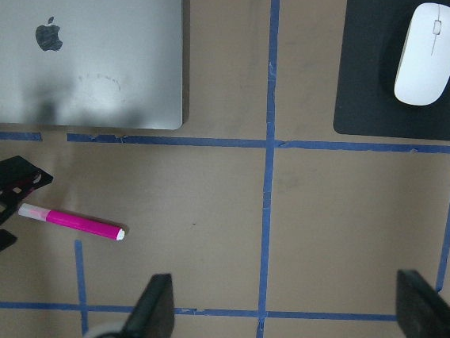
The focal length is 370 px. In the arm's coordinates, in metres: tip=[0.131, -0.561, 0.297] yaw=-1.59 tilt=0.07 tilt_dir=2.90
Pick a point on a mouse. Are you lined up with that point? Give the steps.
Mouse: pixel (432, 40)
Going straight down, the gripper lands at: (269, 155)
Error right in the picture ≈ 0.179 m
Error up in the picture ≈ 0.132 m
Picture right, in the arm's axes = (cos(yaw), sin(yaw)) = (cos(-1.59), sin(-1.59)) = (-0.019, -1.000)
Picture up, in the arm's axes = (-sin(yaw), cos(yaw)) = (1.000, -0.019)
Move = error right × picture right + error up × picture up = 0.179 × (-0.019, -1.000) + 0.132 × (1.000, -0.019) = (0.129, -0.182) m
Target = tip + move = (0.131, -0.561) + (0.129, -0.182) = (0.260, -0.743) m
Length of the move = √(0.129² + (-0.182)²) = 0.223 m
Lined up (within 0.02 m)? 0.223 ≥ 0.02, so no
